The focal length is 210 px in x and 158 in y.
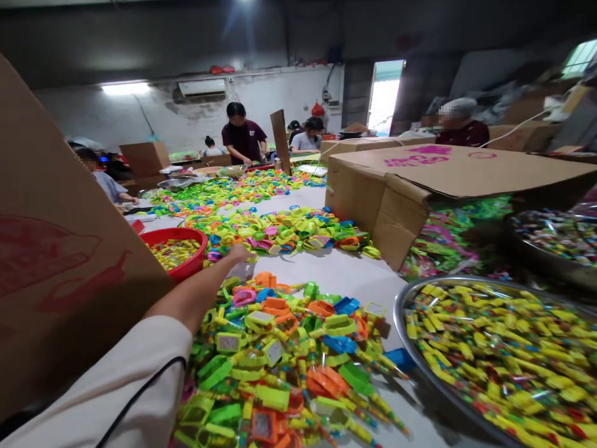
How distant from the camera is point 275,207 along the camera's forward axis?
1142 millimetres

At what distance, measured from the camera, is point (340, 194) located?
33.50 inches

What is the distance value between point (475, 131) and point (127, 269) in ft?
7.80

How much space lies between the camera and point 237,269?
668 millimetres

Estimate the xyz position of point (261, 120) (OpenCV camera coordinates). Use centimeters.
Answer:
(-85.1, -312.0, 449.2)

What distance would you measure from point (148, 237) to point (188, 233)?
6.46 inches

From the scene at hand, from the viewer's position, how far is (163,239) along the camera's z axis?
29.68 inches

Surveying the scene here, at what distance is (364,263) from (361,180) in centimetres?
35.6

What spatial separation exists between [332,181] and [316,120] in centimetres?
195.9

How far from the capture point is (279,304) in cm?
42.9

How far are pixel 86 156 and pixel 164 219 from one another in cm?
65.9

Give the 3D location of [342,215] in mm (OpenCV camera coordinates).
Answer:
(179, -47, 897)

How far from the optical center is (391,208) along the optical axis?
0.61 m

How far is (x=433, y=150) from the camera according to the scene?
88.9 cm

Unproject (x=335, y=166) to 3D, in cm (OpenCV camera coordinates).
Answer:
(14.1, -29.9, 81.5)

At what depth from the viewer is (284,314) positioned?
0.40 meters

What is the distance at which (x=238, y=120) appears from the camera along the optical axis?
1820 millimetres
